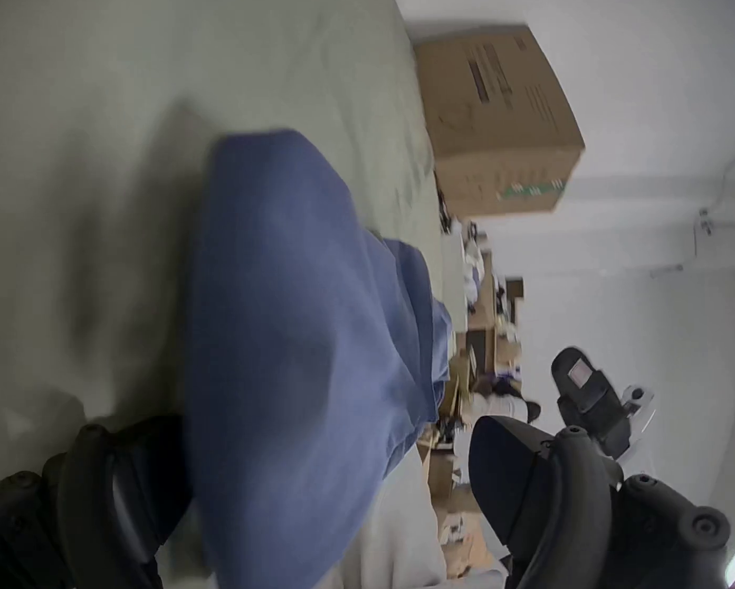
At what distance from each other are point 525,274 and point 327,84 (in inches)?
131.26

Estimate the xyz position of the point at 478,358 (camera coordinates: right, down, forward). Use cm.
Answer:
(93.8, 53.6, 239.2)

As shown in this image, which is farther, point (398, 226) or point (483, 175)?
point (483, 175)

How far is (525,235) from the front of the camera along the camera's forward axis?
10.002ft

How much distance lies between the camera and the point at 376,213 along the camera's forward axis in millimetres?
299

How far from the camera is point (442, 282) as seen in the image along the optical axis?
2.675ft

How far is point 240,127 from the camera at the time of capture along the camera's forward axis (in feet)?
0.387

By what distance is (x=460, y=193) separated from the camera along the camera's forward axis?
105.4 cm

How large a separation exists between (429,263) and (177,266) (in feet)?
1.882

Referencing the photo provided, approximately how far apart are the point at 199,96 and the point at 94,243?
0.075 m

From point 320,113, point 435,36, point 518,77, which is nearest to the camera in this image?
point 320,113

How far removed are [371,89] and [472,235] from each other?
1629 mm

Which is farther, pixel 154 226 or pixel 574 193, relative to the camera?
pixel 574 193

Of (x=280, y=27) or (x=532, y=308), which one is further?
(x=532, y=308)

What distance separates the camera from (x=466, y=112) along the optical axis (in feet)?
2.664

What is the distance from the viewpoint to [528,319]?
2971mm

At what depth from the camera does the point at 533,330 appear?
9.640ft

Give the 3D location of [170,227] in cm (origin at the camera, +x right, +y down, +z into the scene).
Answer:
(-7.0, -2.4, 9.0)

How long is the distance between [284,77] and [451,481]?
2.709m

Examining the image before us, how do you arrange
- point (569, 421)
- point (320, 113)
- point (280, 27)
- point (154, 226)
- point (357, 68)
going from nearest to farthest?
1. point (154, 226)
2. point (280, 27)
3. point (320, 113)
4. point (569, 421)
5. point (357, 68)

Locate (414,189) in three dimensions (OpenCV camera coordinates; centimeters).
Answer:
(8.3, -17.7, 49.0)

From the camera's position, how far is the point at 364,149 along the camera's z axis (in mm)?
271

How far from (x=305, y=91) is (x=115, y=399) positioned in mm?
204
